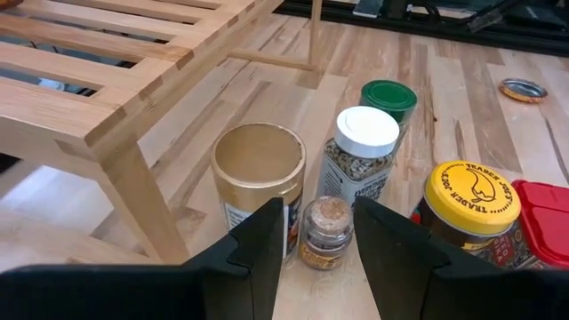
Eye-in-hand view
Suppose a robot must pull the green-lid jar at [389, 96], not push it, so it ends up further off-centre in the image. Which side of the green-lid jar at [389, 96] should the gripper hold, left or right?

right

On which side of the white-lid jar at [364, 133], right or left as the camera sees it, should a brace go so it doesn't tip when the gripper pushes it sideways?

right

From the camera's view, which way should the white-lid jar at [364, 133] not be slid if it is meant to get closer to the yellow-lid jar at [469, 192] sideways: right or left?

left

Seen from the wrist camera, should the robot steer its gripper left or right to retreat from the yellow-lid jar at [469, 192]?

left

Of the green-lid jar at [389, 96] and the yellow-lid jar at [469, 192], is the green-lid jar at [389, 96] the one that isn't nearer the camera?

yes

